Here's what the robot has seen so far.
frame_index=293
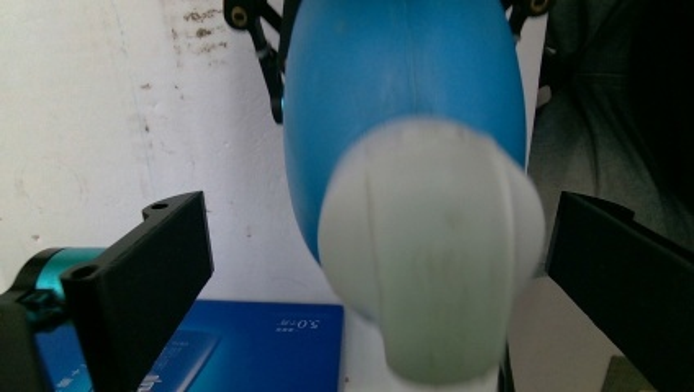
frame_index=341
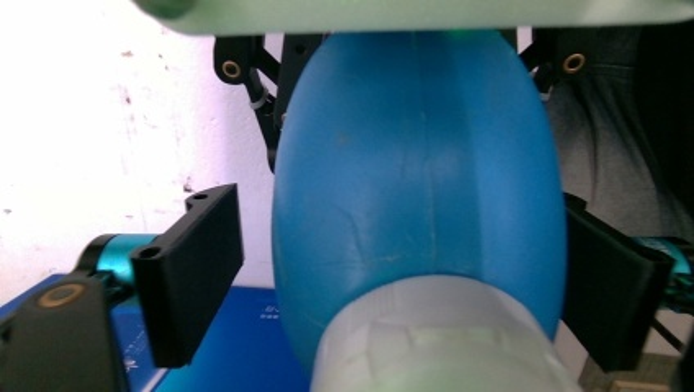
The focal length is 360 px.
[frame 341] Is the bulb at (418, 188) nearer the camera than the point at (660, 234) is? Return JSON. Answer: {"answer": true}
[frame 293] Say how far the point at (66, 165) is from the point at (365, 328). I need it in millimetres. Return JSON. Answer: {"answer_mm": 286}
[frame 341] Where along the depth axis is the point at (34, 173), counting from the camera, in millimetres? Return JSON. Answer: {"answer_mm": 276}
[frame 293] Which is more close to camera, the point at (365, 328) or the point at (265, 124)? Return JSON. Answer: {"answer": "point at (265, 124)"}
